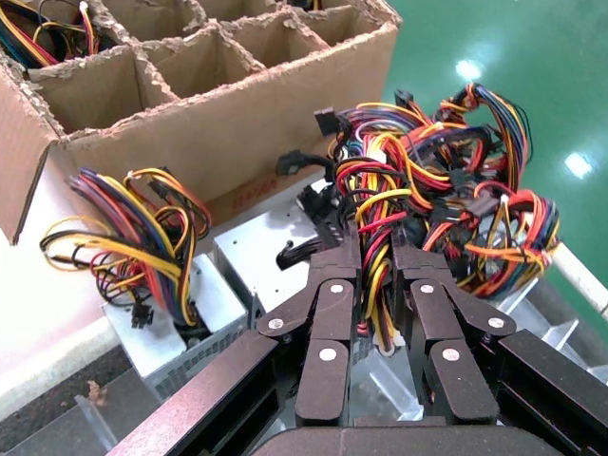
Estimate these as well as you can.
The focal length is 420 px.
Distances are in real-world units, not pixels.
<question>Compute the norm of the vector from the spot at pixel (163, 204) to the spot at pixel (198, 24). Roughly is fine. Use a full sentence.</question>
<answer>The spot at pixel (163, 204) and the spot at pixel (198, 24) sit about 24 cm from each other.</answer>
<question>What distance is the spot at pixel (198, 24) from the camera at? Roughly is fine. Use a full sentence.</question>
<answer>The range from the camera to the spot at pixel (198, 24) is 45 cm.</answer>
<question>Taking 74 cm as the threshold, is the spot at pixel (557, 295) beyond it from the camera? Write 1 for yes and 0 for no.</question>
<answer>0</answer>
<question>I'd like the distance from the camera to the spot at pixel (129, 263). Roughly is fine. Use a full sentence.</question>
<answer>From where the picture was taken, the spot at pixel (129, 263) is about 30 cm away.</answer>
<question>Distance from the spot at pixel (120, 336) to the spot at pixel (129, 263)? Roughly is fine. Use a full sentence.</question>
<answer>A straight line from the spot at pixel (129, 263) to the spot at pixel (120, 336) would be 5 cm long.</answer>
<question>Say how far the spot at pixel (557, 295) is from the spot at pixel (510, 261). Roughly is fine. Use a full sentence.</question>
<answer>In the real scene, the spot at pixel (557, 295) and the spot at pixel (510, 261) are separated by 31 cm, point to point.</answer>
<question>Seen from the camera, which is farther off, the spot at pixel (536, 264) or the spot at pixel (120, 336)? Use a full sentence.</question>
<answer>In terms of distance to the camera, between the spot at pixel (536, 264) and the spot at pixel (120, 336) the larger belongs to the spot at pixel (120, 336).</answer>
